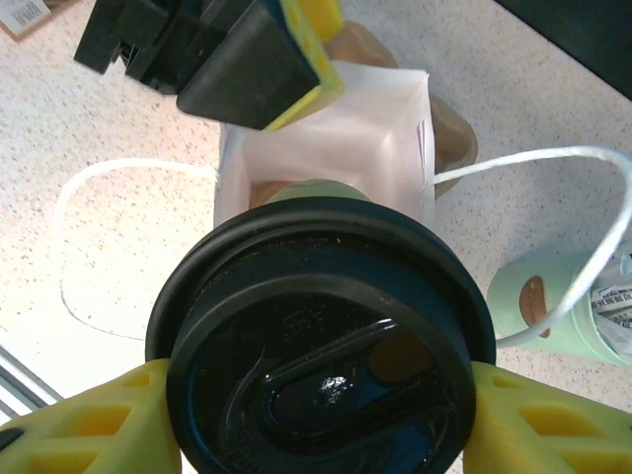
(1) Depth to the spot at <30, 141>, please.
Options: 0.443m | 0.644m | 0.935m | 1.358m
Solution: 0.443m
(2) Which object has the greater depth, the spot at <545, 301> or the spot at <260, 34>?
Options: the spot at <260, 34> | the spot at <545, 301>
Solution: the spot at <545, 301>
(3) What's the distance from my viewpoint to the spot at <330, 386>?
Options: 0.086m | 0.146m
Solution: 0.086m
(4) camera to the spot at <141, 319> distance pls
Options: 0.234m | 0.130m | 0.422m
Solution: 0.422m
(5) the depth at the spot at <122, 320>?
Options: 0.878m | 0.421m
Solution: 0.421m
